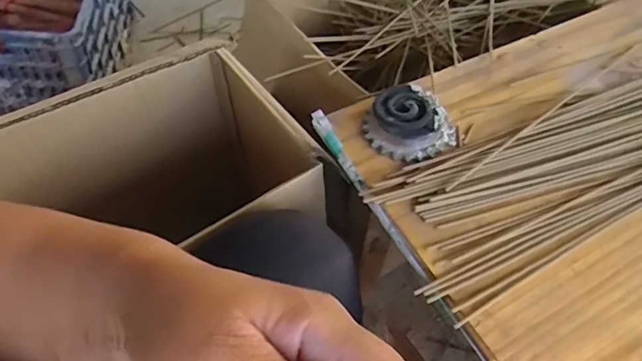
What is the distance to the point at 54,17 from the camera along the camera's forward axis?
1112 mm

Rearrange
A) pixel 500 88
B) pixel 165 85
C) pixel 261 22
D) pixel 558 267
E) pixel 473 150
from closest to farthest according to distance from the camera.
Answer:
pixel 558 267, pixel 473 150, pixel 500 88, pixel 165 85, pixel 261 22

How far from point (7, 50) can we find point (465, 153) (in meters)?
0.83

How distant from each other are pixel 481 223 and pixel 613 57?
29.7 centimetres

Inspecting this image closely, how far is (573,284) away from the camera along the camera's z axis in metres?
0.43

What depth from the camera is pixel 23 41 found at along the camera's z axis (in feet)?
2.95

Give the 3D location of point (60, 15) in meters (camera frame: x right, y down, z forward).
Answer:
(-0.557, -0.352, 1.116)

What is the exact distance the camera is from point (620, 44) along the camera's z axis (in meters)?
0.61

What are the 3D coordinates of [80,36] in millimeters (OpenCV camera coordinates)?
(-420, -251, 912)

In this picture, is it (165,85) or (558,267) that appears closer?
(558,267)

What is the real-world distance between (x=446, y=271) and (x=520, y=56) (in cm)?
30.4

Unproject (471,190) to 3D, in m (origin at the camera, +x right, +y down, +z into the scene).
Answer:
(0.138, 0.009, 0.479)

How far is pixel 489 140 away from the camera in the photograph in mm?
517

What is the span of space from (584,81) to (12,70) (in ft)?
3.10

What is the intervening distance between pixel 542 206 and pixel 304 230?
219 millimetres

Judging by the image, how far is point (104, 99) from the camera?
0.65 metres

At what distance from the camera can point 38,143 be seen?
0.66 m

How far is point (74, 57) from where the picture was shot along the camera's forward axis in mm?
935

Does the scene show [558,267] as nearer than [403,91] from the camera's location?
Yes

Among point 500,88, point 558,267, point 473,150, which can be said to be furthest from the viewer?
point 500,88

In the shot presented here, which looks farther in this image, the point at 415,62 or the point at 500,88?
the point at 415,62

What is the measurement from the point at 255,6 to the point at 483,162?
418 mm

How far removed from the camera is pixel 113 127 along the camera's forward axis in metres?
0.69
